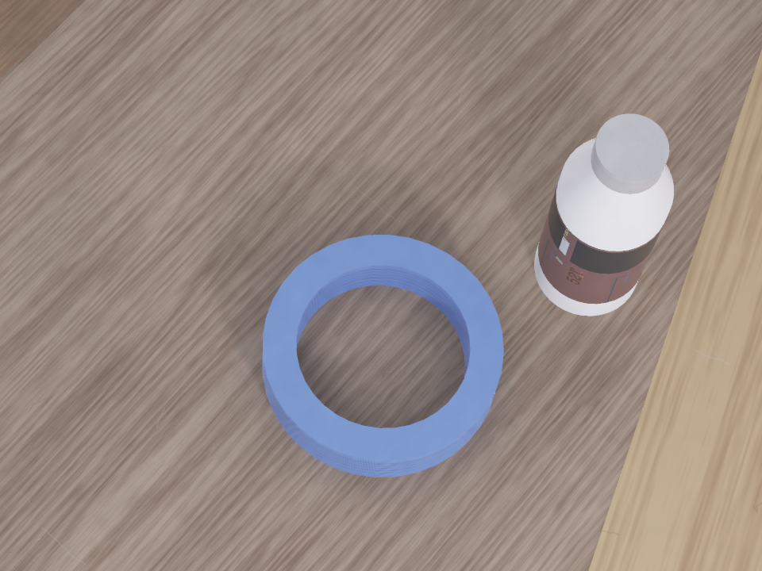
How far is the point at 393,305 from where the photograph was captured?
3.185 feet

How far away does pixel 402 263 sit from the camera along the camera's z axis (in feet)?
3.126

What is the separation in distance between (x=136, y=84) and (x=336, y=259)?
0.136 meters

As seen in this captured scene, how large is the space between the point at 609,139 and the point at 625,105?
0.153 meters

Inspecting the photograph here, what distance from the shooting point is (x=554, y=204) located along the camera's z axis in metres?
0.918

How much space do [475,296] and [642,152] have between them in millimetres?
119

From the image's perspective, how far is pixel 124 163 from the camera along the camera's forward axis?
99.0 centimetres

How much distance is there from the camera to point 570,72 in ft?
3.350

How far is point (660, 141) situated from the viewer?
86.9cm

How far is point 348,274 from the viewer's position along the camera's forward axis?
3.130 feet

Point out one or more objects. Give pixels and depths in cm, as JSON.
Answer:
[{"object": "bottle", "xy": [606, 216], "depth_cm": 88.6}]

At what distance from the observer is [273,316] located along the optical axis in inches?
37.00

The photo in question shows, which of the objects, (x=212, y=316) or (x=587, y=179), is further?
(x=212, y=316)

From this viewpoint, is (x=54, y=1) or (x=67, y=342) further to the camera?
(x=54, y=1)

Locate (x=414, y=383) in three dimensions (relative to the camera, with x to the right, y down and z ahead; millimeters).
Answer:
(15, 44, 958)

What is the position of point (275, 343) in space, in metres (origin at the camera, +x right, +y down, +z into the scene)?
(-0.046, 0.025, 0.935)

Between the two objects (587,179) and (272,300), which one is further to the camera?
(272,300)

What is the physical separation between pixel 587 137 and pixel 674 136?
41 mm
